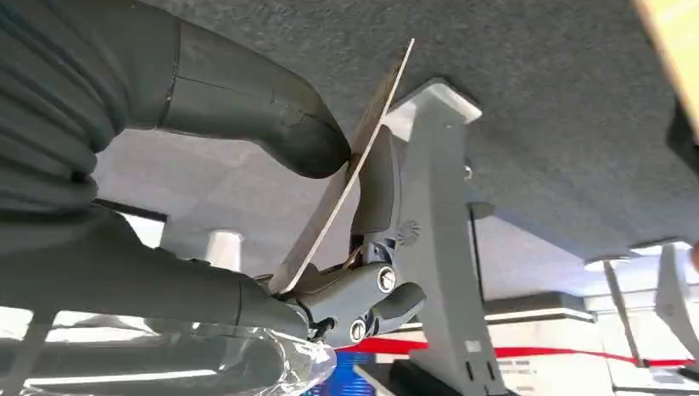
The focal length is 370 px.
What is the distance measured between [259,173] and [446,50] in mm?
1111

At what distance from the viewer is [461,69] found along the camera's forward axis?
123.3cm

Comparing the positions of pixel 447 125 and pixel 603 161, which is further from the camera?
pixel 603 161

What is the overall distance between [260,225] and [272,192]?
0.52 m

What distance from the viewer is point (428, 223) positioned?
3.680 feet

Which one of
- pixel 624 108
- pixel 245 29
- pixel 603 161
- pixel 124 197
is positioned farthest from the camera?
pixel 124 197

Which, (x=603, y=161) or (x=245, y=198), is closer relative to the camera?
(x=603, y=161)

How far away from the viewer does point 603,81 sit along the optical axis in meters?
1.28

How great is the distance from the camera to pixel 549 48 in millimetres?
1151

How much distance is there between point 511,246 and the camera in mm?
2922

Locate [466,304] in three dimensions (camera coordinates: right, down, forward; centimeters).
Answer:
(34.2, 31.2, 106.5)

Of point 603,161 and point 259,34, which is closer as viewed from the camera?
point 259,34

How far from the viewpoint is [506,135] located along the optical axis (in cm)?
156.5

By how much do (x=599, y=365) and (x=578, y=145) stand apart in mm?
4112

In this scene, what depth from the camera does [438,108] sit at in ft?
4.26

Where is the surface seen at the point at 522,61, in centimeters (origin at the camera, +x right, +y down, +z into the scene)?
(56.6, -44.6, 119.7)

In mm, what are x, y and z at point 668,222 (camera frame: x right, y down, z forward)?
(2135, 166, 2438)

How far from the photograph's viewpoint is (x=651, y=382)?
4188 millimetres

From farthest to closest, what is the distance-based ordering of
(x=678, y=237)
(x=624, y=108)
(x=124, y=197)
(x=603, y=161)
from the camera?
(x=678, y=237)
(x=124, y=197)
(x=603, y=161)
(x=624, y=108)

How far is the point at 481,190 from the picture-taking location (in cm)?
204.0

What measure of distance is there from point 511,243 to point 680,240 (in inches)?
48.07

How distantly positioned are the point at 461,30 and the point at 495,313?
15.014 ft

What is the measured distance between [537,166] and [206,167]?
1636mm
